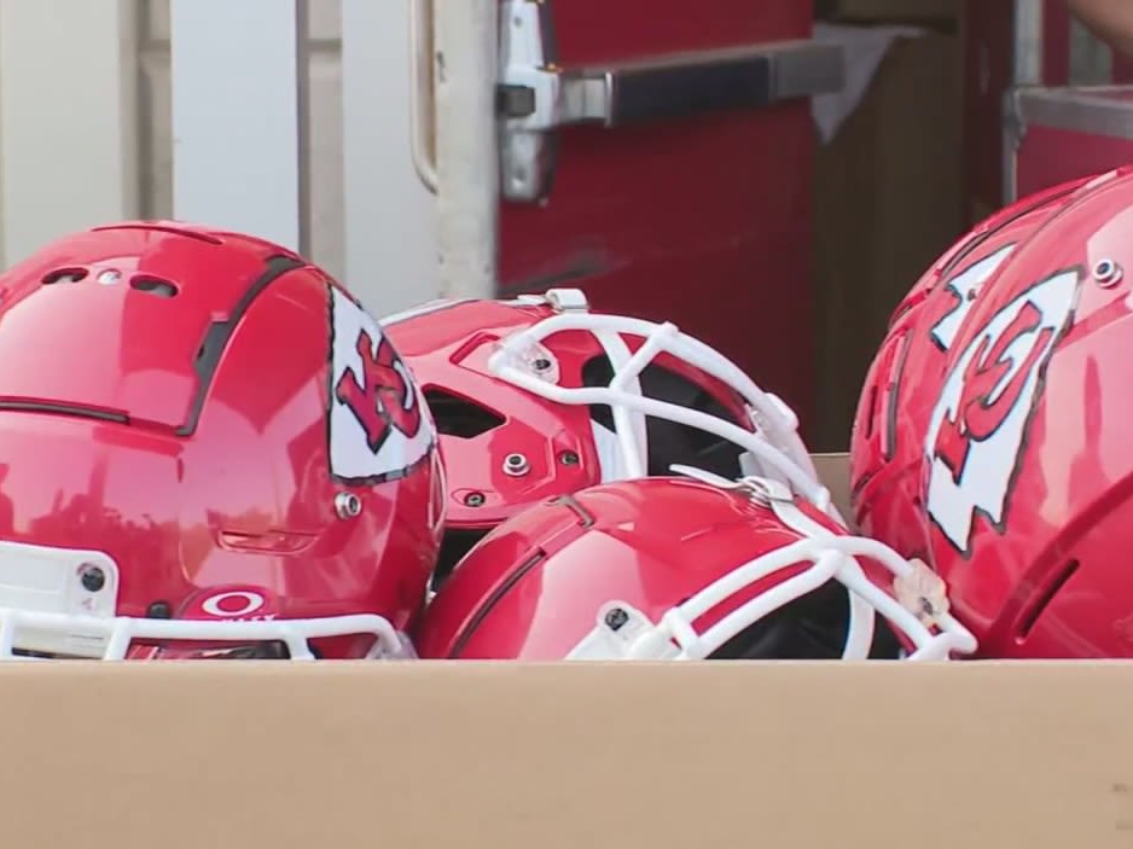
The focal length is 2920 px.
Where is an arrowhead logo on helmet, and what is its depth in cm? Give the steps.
Pixel: (992, 407)
Edge pixels: (942, 531), (1053, 274)
Span in the image = sqrt((1053 - 942)^2 + (531 - 274)^2) = 280 px
Real span: about 11.1 cm
Distance = focal length * real span / span in the image = 2920 * 11.1 / 280 = 115.8 cm
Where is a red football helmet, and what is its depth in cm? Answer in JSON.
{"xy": [151, 464], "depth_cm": 112.0}
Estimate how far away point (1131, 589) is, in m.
1.11
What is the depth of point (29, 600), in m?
1.10
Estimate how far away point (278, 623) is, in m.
1.12
